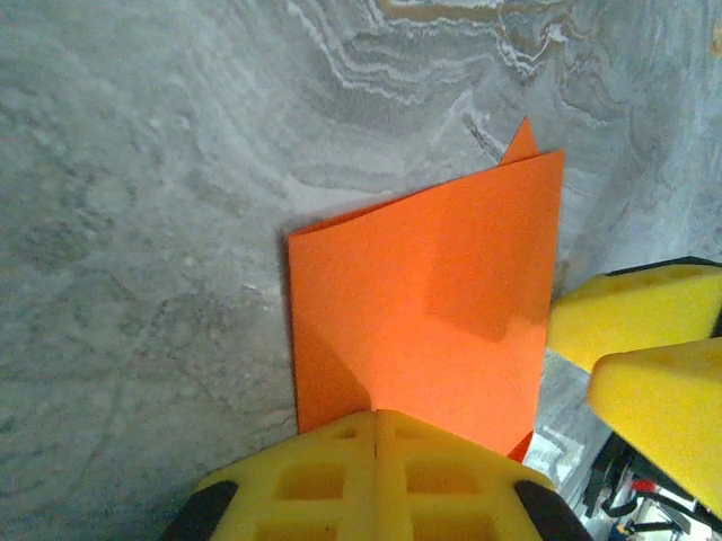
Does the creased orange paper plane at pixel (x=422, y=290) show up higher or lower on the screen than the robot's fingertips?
higher
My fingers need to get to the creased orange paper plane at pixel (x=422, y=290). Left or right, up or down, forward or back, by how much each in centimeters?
right by 1.0, up by 2.9, forward by 1.2
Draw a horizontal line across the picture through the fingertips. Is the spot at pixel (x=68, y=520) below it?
yes
